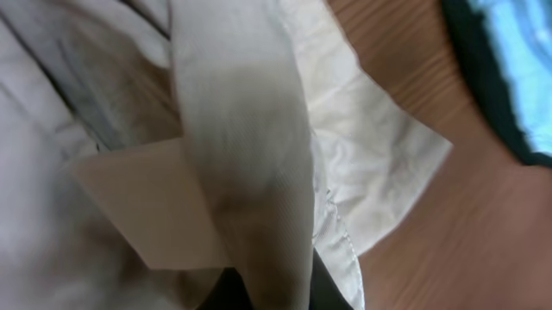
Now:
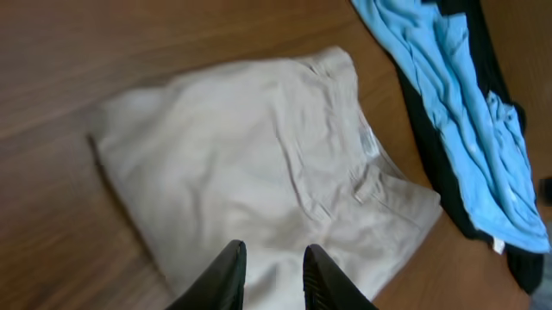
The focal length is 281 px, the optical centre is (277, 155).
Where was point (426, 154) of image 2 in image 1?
[459, 52]
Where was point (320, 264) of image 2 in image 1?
on the gripper
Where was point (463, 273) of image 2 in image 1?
[512, 210]
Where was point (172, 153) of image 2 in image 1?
out of view
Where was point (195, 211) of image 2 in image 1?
out of view
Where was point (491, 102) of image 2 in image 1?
out of view
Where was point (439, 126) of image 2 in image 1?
[482, 7]
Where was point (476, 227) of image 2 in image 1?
[534, 149]
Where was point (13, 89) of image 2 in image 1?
out of view
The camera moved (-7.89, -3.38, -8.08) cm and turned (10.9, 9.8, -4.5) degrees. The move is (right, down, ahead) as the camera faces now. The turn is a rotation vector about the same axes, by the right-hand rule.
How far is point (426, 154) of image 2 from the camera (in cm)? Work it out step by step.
In image 1: (459, 52)
Lens distortion: small
With the camera's turn undone = (459, 52) rotated by (-10.9, -9.8, 4.5) degrees = (396, 126)
Disparity in x = 396 - 426 = -30 px
Pixels from centre = 396 - 277 = 119 px
Depth = (focal length × move right - pixels from centre × move ahead) / disparity = (281 × (-7.89) - 119 × (-8.08)) / (-30) = (-2217.09 - (-961.52)) / (-30) = -1255.57 / (-30) = 41.9 cm
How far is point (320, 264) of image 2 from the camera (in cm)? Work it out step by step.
In image 1: it moves with the camera, so can't triangulate
Depth ≈ 7.5 cm
